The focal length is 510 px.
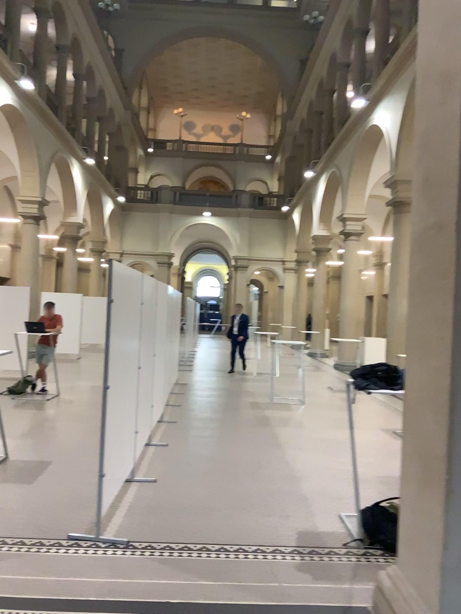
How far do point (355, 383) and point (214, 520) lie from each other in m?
1.49

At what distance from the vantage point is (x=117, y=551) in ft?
10.9

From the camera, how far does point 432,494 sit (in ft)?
7.71

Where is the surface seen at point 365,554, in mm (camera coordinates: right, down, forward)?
(896, 1682, 3389)

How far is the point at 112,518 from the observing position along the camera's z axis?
3846 mm

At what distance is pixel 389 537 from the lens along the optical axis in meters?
3.50

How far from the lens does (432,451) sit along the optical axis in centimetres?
237

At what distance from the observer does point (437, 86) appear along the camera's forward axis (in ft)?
8.38

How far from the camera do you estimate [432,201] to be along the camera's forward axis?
251 cm

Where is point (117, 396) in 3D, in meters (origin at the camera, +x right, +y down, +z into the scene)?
(-0.88, 0.75, 4.01)

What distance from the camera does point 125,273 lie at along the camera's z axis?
392 cm

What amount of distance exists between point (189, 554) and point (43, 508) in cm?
134

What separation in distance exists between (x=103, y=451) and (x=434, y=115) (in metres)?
2.96

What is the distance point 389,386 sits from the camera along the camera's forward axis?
3.58 meters

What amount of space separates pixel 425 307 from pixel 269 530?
214 centimetres

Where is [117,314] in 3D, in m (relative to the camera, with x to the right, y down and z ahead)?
(-0.83, 0.10, 3.81)

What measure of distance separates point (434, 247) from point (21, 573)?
2949 mm
